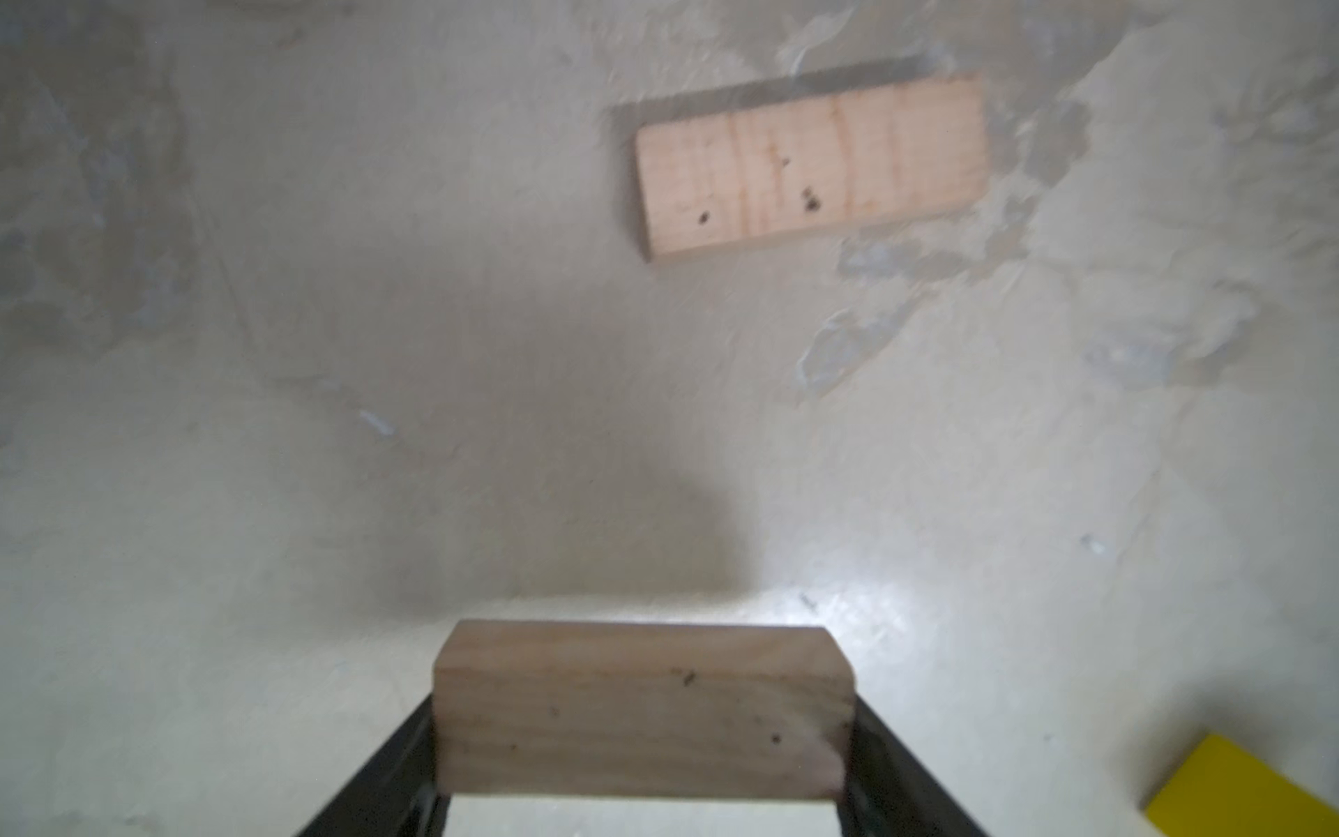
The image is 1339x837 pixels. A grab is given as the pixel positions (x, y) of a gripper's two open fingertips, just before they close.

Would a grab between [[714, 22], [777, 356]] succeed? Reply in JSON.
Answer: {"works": true}

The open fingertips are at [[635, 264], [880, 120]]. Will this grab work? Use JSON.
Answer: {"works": false, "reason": "finger_hits_object"}

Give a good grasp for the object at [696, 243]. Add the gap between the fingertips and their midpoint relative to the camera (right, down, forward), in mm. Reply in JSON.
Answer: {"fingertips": [[784, 69], [812, 296]], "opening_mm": 49, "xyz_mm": [37, -48, 110]}

